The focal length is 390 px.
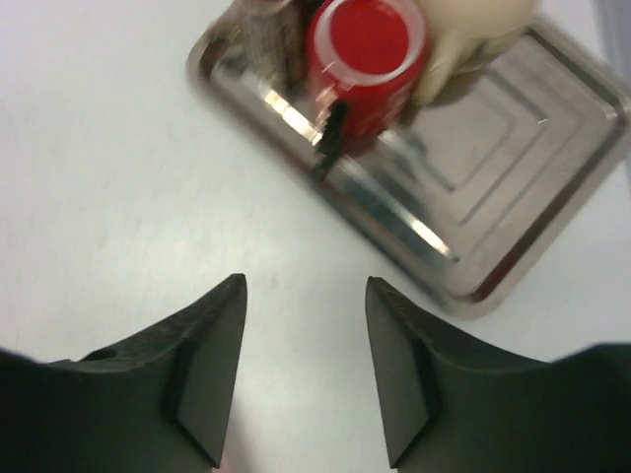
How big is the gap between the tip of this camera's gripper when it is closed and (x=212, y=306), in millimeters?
49

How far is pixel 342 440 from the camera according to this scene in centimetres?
33.0

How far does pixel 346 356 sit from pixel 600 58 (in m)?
0.35

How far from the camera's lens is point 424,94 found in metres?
0.30

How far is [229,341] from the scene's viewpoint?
0.12m

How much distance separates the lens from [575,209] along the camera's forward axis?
1.094 ft

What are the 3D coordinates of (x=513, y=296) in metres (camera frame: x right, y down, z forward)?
(0.175, 0.053, 0.337)

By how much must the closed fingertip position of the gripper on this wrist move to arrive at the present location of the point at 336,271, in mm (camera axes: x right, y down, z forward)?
(23, 13, 190)

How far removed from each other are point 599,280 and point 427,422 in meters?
0.35

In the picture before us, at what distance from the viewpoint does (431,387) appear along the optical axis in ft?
0.24

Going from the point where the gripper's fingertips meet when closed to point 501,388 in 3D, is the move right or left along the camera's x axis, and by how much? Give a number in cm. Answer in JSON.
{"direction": "right", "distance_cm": 2.6}

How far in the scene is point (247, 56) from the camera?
320mm

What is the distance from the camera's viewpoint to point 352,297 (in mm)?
338

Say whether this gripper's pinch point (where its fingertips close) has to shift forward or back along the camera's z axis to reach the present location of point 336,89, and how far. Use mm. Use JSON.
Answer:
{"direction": "forward", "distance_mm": 121}

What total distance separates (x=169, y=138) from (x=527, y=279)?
13.48 inches

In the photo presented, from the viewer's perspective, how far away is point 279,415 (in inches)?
13.03

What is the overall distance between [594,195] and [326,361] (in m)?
0.28

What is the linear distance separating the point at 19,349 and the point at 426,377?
387mm

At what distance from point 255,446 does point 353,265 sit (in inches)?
6.94

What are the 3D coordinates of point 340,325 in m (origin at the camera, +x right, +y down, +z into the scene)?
(0.024, 0.078, 0.336)

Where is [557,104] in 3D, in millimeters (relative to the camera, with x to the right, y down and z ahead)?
(221, -118, 347)

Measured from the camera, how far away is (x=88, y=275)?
33.9 centimetres
